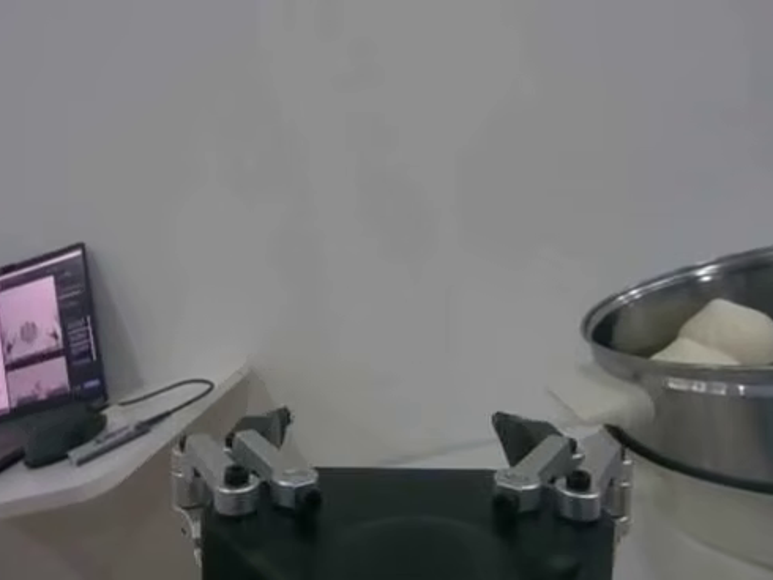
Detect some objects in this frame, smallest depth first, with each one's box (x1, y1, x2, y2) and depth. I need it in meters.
white steamed bun: [652, 336, 740, 366]; 0.390 m
black computer mouse: [24, 408, 107, 468]; 0.565 m

